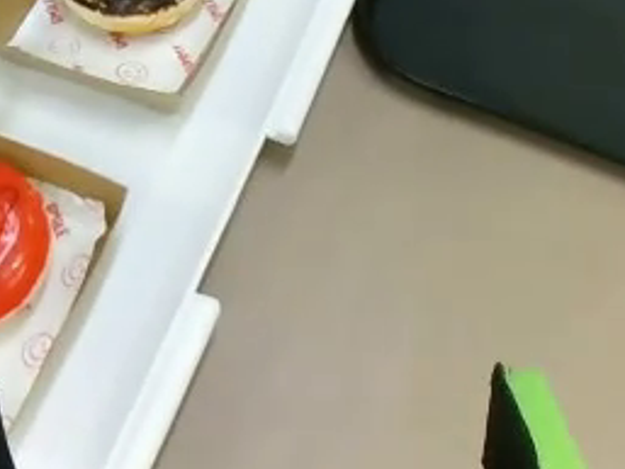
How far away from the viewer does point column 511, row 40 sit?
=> Approximately 54.7 centimetres
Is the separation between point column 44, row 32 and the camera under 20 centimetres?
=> No
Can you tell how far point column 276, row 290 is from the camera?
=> Approximately 44.8 centimetres
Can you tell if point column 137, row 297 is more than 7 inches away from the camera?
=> Yes
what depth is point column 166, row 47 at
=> Approximately 50.0 centimetres
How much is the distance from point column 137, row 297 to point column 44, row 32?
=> Approximately 17.9 centimetres
